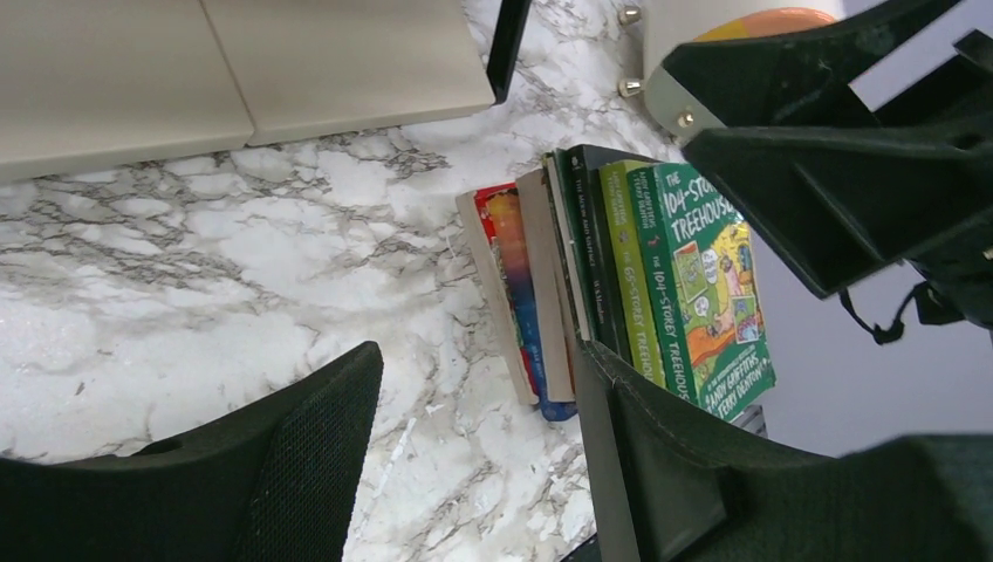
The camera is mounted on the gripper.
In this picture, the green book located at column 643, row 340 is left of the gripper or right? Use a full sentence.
For alignment with the green book located at column 643, row 340, the direction of travel is right.
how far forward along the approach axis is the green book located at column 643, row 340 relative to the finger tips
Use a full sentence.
Along where the gripper points, the separation between its tips and the green book located at column 643, row 340 is 0.127m.
